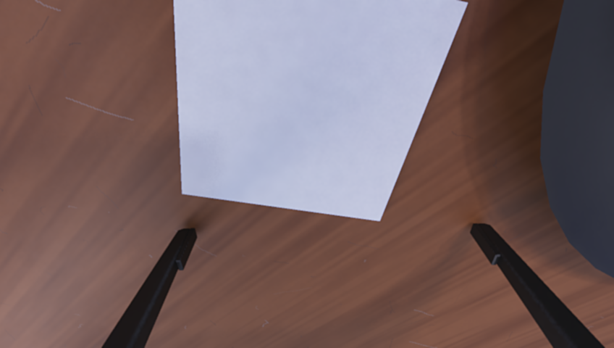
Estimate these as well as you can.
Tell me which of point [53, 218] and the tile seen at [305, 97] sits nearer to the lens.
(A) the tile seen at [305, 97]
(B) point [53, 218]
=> A
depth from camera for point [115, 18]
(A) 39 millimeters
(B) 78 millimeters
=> B
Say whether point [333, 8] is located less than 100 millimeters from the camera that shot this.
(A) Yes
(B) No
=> A
